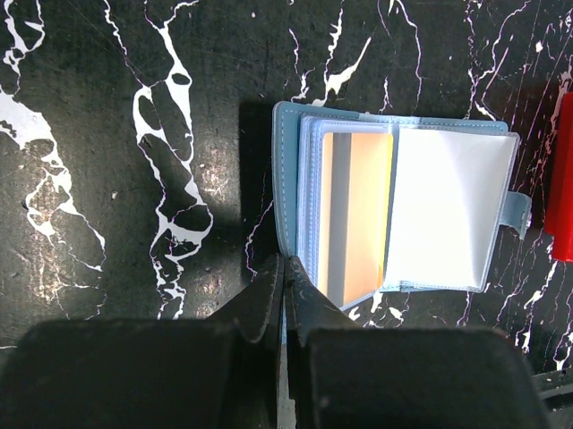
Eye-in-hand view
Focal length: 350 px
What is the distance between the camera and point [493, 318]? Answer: 26.7 centimetres
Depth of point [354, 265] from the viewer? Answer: 17.4 centimetres
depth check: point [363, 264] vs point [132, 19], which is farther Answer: point [363, 264]
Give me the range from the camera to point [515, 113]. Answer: 22.8 centimetres
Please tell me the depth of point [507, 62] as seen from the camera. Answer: 21.6 centimetres
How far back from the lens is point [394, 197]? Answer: 19.2 centimetres
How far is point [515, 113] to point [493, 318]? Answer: 15.2 centimetres
